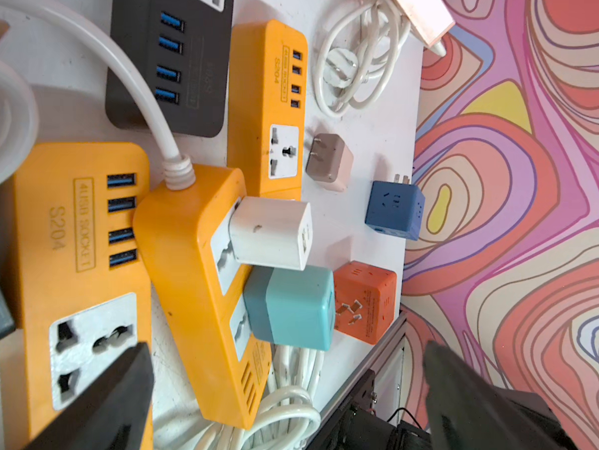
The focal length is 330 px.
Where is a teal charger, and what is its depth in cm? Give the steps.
Position in the image: (290, 298)
Edges: (246, 308), (334, 308)
Size in the image = 334 - 246 = 88 px
Physical size ≈ 4.9 cm
Depth = focal length × physical size / size in the image = 330 × 4.9 / 88 = 18.4 cm
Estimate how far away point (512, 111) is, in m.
0.59
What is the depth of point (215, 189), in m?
0.15
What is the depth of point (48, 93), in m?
0.14
